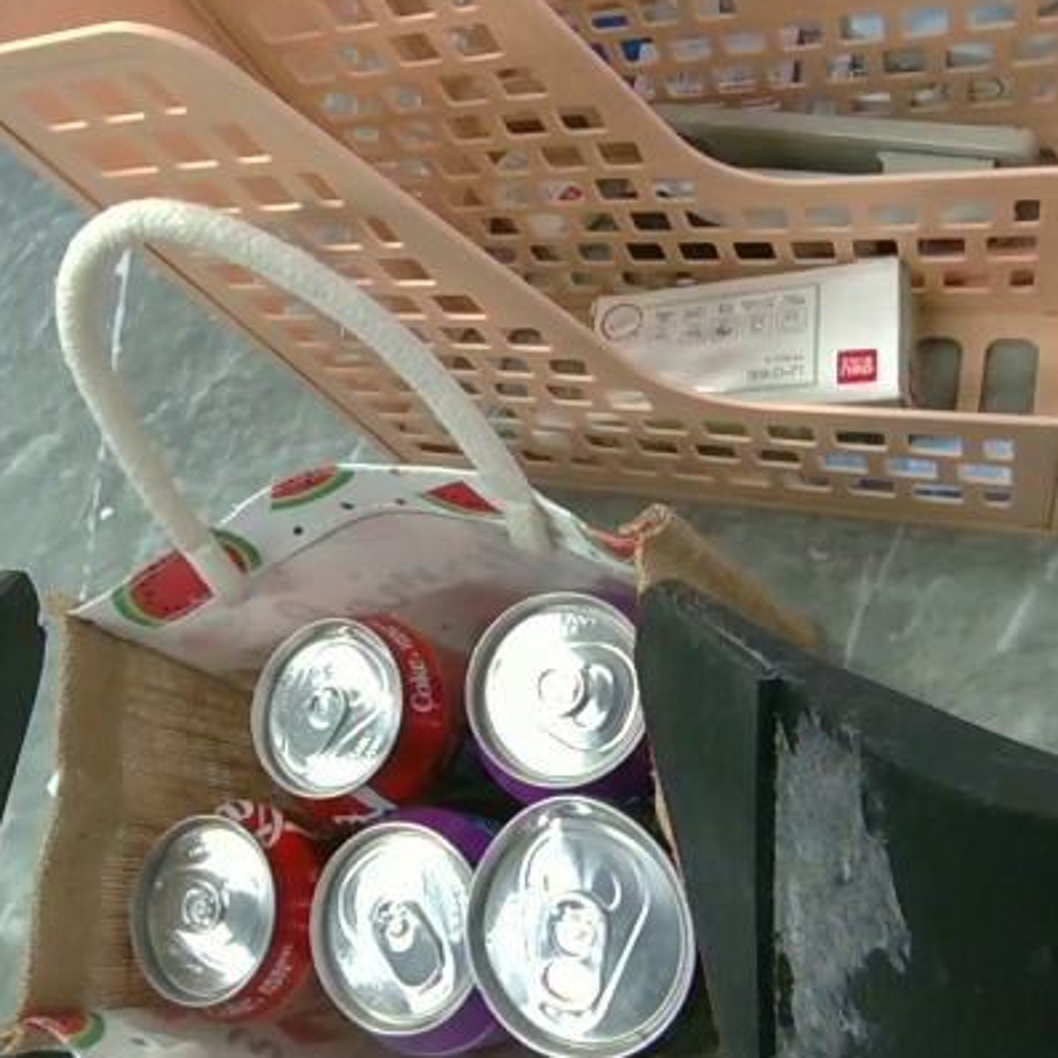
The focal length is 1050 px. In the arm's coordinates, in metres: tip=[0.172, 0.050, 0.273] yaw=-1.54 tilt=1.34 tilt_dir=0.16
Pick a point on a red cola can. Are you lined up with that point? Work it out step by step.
Red cola can: pixel (361, 696)
Spot straight below the gripper: (735, 794)
Offset right in the picture ≈ -0.083 m
Offset up in the picture ≈ 0.020 m
Picture right, in the arm's axes = (cos(yaw), sin(yaw)) = (cos(-1.54), sin(-1.54)) = (0.031, -1.000)
Picture up, in the arm's axes = (-sin(yaw), cos(yaw)) = (1.000, 0.031)
Move = offset right × picture right + offset up × picture up = -0.083 × (0.031, -1.000) + 0.020 × (1.000, 0.031) = (0.017, 0.084) m
New position = tip + move = (0.172, 0.050) + (0.017, 0.084) = (0.189, 0.134) m
Length of the move = √(0.017² + 0.084²) = 0.086 m
Lined up (within 0.02 m)? 0.086 ≥ 0.02, so no
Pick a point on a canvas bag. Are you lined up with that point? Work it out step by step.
Canvas bag: pixel (438, 550)
Spot straight below the gripper: (735, 794)
Offset right in the picture ≈ -0.064 m
Offset up in the picture ≈ 0.068 m
Picture right, in the arm's axes = (cos(yaw), sin(yaw)) = (cos(-1.54), sin(-1.54)) = (0.031, -1.000)
Picture up, in the arm's axes = (-sin(yaw), cos(yaw)) = (1.000, 0.031)
Move = offset right × picture right + offset up × picture up = -0.064 × (0.031, -1.000) + 0.068 × (1.000, 0.031) = (0.066, 0.066) m
New position = tip + move = (0.172, 0.050) + (0.066, 0.066) = (0.238, 0.116) m
Length of the move = √(0.066² + 0.066²) = 0.093 m
Lined up (within 0.02 m)? 0.093 ≥ 0.02, so no
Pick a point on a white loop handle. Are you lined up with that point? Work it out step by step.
White loop handle: pixel (129, 225)
Spot straight below the gripper: (735, 794)
Offset right in the picture ≈ -0.070 m
Offset up in the picture ≈ 0.099 m
Picture right, in the arm's axes = (cos(yaw), sin(yaw)) = (cos(-1.54), sin(-1.54)) = (0.031, -1.000)
Picture up, in the arm's axes = (-sin(yaw), cos(yaw)) = (1.000, 0.031)
Move = offset right × picture right + offset up × picture up = -0.070 × (0.031, -1.000) + 0.099 × (1.000, 0.031) = (0.097, 0.073) m
New position = tip + move = (0.172, 0.050) + (0.097, 0.073) = (0.269, 0.123) m
Length of the move = √(0.097² + 0.073²) = 0.121 m
Lined up (within 0.02 m)? 0.121 ≥ 0.02, so no
